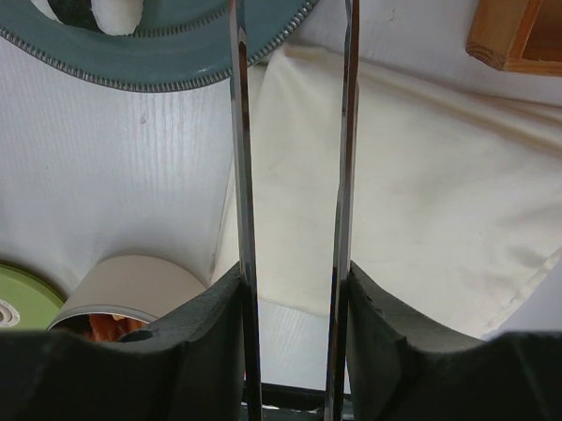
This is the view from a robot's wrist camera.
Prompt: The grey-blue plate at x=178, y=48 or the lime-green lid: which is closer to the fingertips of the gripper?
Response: grey-blue plate

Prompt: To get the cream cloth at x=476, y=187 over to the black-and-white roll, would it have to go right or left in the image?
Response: left

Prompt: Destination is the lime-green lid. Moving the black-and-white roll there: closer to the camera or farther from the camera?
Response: farther

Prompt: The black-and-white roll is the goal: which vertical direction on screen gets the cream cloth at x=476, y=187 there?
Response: up

